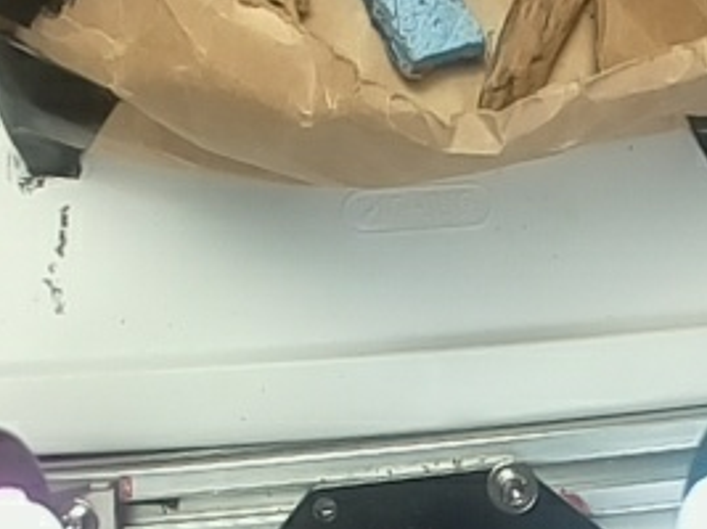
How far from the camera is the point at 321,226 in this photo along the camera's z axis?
0.292 metres

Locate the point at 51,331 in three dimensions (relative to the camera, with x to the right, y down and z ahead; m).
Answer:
(-0.101, 0.023, 0.293)

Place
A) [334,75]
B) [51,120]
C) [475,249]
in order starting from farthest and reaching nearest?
[475,249], [51,120], [334,75]

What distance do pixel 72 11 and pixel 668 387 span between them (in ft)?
0.724

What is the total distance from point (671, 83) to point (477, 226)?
0.138 m

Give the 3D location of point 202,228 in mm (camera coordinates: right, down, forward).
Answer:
(-51, -12, 293)

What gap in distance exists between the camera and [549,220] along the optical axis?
292mm

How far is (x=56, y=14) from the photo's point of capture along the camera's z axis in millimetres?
176

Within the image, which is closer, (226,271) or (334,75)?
(334,75)

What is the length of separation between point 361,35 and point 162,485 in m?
0.163

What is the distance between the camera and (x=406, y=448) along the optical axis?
29.2cm

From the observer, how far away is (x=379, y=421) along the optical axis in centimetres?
29.2

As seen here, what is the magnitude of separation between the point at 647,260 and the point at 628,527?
0.088 meters

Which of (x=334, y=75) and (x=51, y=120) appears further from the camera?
(x=51, y=120)

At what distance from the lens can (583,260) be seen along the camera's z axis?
0.960 ft

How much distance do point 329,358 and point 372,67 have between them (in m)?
0.098

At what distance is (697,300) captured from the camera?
0.293 m

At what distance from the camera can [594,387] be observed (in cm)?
29.2

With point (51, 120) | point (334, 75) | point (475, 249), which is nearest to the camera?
point (334, 75)

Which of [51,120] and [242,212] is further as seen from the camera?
[242,212]

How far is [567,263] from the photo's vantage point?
293mm

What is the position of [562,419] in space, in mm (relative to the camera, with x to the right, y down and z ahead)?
(69, 51, 294)

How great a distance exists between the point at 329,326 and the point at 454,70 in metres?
0.095
